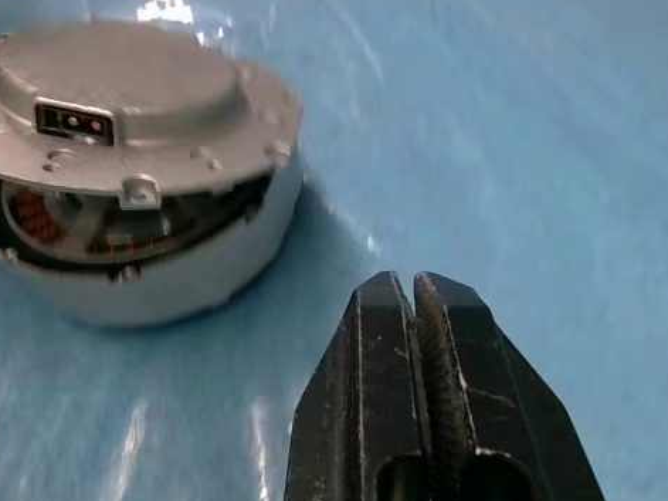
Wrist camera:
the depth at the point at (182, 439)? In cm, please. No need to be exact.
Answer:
Close to 15 cm.
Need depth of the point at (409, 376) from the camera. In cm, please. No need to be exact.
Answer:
Approximately 7 cm.
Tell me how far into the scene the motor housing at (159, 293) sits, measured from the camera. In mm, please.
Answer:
I'd say 146 mm.
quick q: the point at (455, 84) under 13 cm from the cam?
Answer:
No.
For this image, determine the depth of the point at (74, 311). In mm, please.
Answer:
Around 151 mm.
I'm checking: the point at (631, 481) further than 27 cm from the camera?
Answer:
No.
